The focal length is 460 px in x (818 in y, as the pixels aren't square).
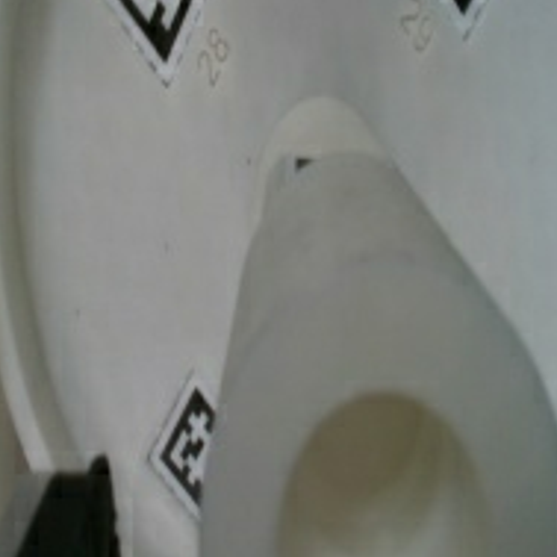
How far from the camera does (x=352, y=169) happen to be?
7.8 centimetres

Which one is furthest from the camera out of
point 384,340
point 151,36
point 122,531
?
point 122,531

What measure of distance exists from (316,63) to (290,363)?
98 mm

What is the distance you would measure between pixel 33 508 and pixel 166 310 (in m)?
0.083

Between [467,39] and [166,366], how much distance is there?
112 millimetres

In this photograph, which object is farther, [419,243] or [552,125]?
[552,125]

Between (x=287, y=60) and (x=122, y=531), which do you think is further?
(x=122, y=531)

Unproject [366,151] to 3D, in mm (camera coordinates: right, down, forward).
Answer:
(27, -22, 140)

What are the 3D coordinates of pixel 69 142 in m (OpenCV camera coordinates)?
(-0.065, -0.024, 0.144)

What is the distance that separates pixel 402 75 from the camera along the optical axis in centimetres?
14.1

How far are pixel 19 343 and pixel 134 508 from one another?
1.97 inches

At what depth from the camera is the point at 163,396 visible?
0.160m

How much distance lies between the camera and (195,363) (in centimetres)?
15.7

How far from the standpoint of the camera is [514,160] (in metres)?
0.145

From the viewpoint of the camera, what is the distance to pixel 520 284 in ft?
0.501

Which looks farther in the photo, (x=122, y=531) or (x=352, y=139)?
(x=122, y=531)

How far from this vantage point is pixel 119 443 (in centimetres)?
16.2

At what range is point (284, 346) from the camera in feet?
0.170

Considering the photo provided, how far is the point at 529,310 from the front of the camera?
0.506ft

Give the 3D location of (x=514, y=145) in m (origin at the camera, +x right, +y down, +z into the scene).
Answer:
(0.073, -0.023, 0.144)

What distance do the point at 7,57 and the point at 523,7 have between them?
150mm

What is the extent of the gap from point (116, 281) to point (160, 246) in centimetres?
1.6

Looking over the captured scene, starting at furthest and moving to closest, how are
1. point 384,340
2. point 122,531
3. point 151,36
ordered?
1. point 122,531
2. point 151,36
3. point 384,340
